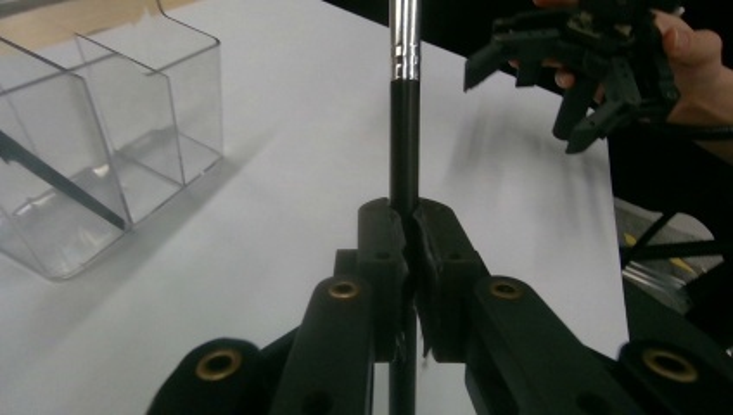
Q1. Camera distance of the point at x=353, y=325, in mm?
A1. 61

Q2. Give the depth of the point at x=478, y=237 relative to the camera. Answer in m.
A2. 0.278

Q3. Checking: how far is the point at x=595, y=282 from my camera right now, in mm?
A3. 274

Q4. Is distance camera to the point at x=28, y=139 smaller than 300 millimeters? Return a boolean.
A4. true

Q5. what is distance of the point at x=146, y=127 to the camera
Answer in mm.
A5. 188

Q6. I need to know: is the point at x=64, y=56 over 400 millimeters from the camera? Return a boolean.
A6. false

